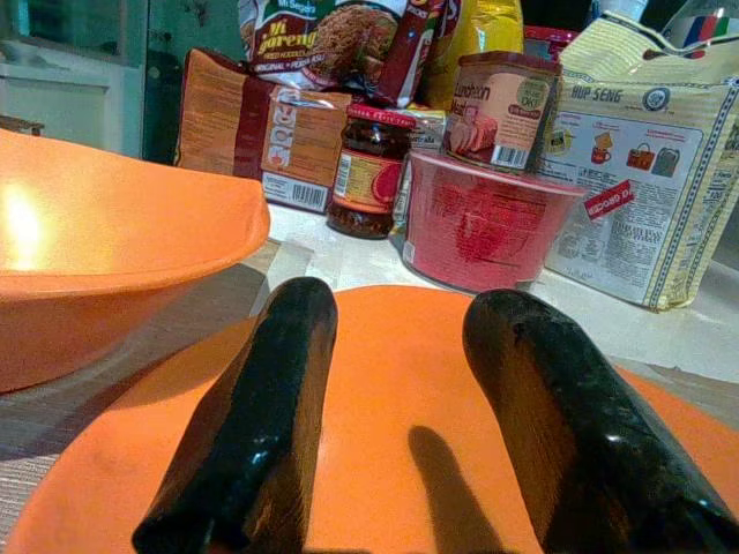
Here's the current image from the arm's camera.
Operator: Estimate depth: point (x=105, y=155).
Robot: 21.2cm.
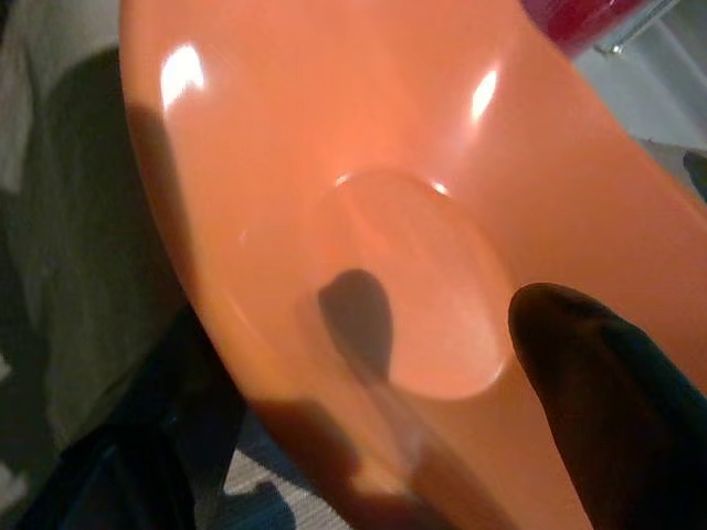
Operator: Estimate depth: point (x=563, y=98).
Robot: 18.4cm.
